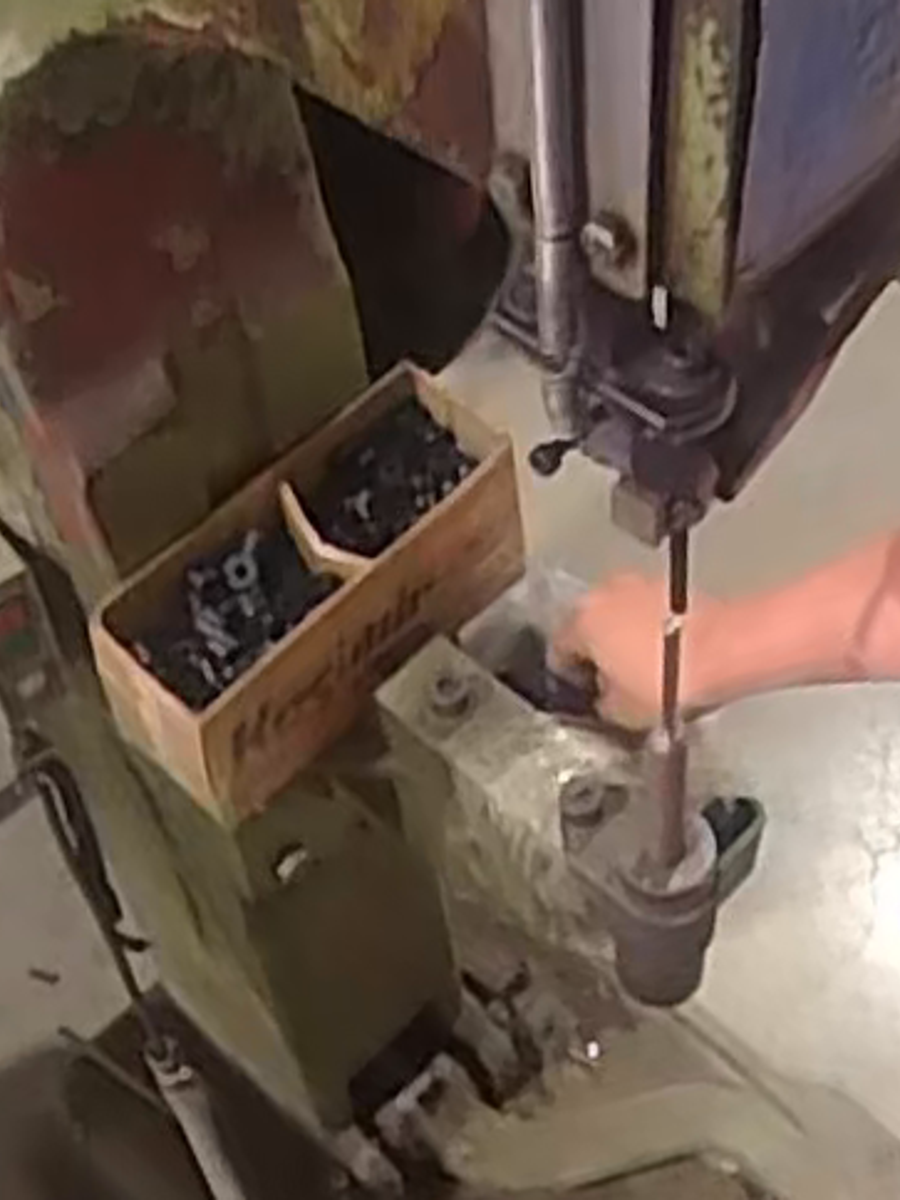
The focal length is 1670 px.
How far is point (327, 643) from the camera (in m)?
0.73
